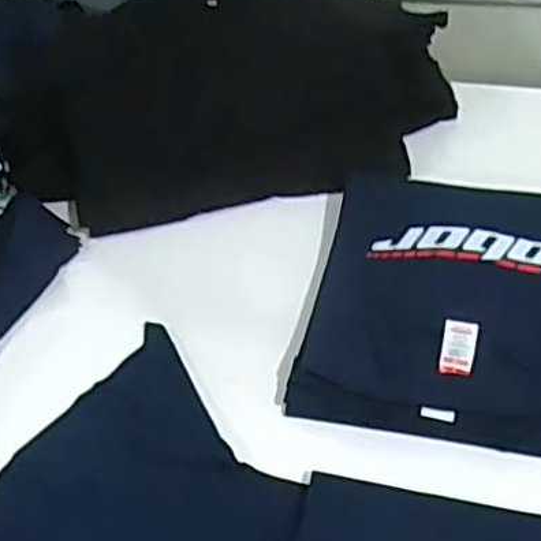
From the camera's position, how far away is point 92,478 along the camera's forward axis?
28.10 inches

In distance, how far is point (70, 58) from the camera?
41.20 inches

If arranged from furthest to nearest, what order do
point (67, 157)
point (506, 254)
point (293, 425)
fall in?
point (67, 157) > point (506, 254) > point (293, 425)

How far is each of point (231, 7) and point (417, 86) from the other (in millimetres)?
273

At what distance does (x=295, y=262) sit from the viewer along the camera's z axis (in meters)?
0.92

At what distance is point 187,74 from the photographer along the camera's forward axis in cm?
106.2

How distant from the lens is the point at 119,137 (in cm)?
103.6

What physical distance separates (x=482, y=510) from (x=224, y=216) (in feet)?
1.62

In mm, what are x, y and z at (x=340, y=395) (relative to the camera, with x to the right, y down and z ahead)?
(69, 122, 757)

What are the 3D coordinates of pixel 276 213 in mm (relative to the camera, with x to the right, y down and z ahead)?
(8, -71, 986)

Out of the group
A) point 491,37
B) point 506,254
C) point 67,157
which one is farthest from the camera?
point 491,37

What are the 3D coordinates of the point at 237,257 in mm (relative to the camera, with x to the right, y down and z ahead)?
(-40, -15, 934)

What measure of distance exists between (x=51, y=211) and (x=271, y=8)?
0.40 metres

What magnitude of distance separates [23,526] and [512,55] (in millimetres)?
1056

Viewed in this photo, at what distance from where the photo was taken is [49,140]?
1.02m

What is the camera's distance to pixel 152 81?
1054 mm

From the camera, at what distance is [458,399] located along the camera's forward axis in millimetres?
726

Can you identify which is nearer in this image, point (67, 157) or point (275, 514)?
point (275, 514)

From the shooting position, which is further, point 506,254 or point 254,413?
point 506,254

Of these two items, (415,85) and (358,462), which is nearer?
(358,462)

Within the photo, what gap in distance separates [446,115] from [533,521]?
60.6cm

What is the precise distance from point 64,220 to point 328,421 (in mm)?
458

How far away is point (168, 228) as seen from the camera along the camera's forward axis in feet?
3.24
